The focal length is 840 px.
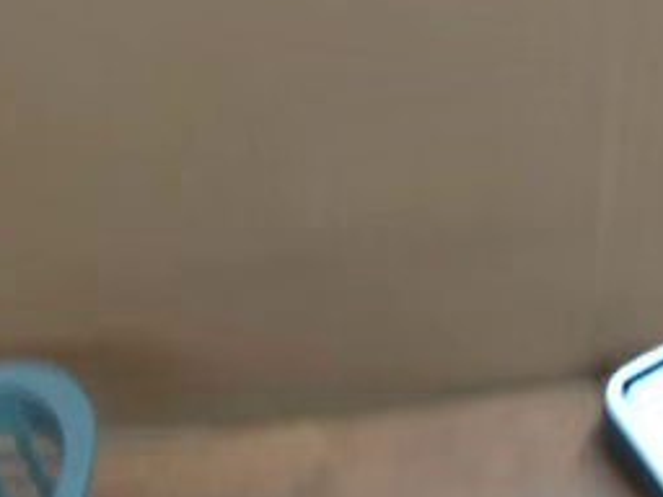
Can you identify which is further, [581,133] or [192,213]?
[192,213]

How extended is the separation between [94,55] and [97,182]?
0.344ft

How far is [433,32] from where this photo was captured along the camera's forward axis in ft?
1.751

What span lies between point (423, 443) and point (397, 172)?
271 millimetres

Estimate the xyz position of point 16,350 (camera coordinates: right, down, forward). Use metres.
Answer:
(-0.271, 0.087, 0.735)

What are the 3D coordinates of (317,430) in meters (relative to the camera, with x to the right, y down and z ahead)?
(-0.013, 0.166, 0.779)

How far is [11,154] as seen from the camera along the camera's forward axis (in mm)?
595

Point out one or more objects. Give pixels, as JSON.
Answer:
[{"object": "grey mesh basket", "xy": [11, 418]}]

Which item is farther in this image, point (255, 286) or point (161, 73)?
point (255, 286)

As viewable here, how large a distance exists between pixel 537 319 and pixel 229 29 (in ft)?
1.206

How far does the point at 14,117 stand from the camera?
1.885 ft

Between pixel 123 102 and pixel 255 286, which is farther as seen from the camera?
pixel 255 286

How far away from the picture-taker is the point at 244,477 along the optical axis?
75.6 centimetres

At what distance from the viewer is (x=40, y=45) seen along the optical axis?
53.8cm

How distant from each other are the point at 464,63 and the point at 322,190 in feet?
0.469

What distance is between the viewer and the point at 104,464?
78.8cm

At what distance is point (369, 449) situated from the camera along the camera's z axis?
0.758m

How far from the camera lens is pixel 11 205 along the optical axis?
627 millimetres
